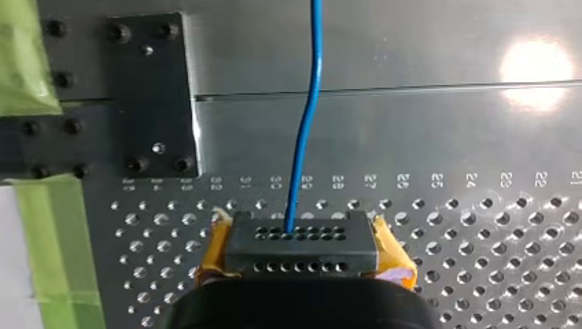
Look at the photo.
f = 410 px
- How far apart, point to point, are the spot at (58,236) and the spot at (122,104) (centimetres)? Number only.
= 11.1
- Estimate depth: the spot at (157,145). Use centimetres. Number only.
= 26.4
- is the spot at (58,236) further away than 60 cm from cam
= no
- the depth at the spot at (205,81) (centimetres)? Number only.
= 25.4
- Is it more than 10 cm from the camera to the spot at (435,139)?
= yes
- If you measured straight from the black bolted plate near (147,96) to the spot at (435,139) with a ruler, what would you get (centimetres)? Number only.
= 17.8
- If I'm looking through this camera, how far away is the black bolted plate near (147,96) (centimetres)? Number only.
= 25.7
